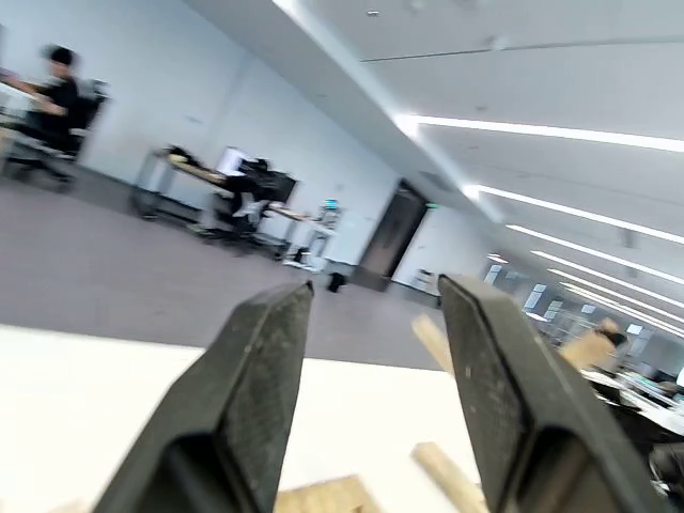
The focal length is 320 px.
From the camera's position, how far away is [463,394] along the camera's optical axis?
0.280 feet

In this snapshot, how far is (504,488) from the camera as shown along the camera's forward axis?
0.068 m

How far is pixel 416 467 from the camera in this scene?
42.5 cm

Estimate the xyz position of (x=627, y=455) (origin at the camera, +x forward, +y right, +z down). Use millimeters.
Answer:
(53, 45, 30)

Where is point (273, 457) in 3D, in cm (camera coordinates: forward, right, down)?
(7.0, -1.8, 4.0)

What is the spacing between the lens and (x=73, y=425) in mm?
264

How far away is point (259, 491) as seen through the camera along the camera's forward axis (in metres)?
0.066

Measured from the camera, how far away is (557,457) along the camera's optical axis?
0.189ft

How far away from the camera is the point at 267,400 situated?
0.218 ft

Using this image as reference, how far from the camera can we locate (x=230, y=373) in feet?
0.187

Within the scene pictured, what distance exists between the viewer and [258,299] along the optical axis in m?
0.076

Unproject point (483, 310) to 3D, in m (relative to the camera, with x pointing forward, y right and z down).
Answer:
(0.068, 0.027, 0.008)
